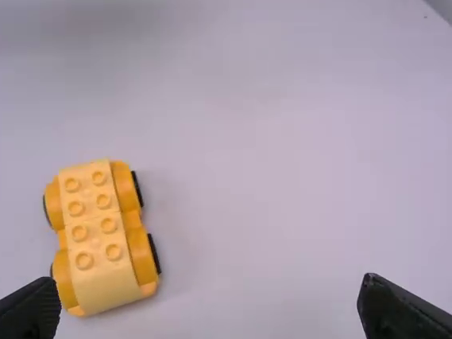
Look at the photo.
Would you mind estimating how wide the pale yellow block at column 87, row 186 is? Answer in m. Approximately 0.031 meters
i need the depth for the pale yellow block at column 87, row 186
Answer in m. Approximately 0.189 meters
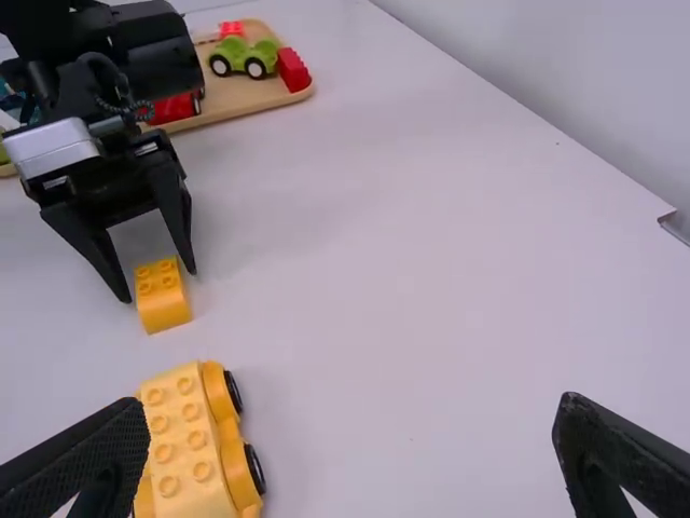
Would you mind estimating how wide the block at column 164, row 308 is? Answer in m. Approximately 0.032 meters
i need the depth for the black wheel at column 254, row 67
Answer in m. Approximately 0.528 meters
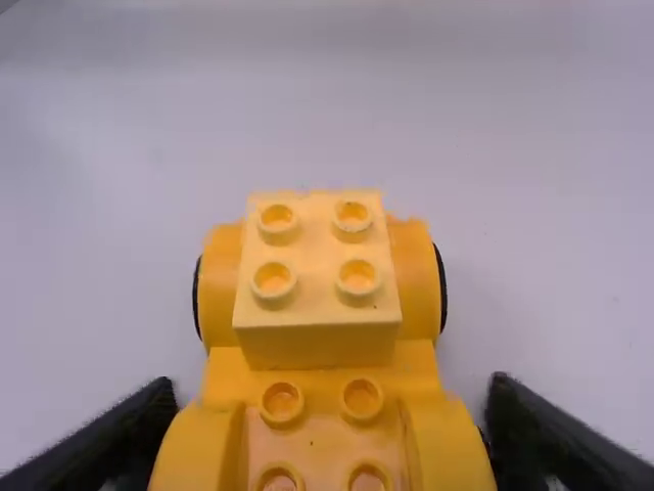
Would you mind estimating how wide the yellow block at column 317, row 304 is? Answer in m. Approximately 0.030 meters
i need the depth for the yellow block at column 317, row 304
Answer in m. Approximately 0.074 meters
